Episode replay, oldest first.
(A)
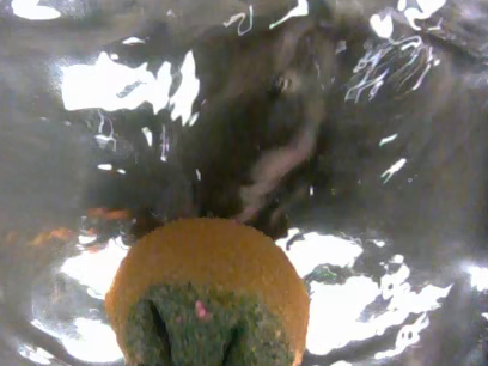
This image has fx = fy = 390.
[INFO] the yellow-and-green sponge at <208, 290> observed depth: 3 inches
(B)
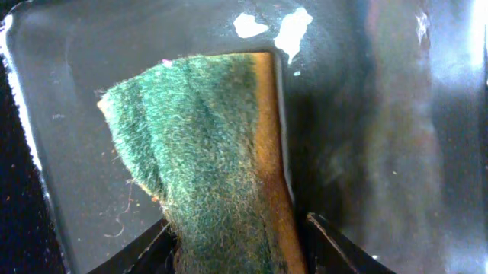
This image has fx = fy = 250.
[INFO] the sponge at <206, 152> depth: 3 inches
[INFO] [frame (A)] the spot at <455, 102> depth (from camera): 4 inches
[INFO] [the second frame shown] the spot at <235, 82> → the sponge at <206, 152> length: 1 inch
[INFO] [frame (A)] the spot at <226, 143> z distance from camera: 4 inches
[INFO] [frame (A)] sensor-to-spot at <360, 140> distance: 4 inches
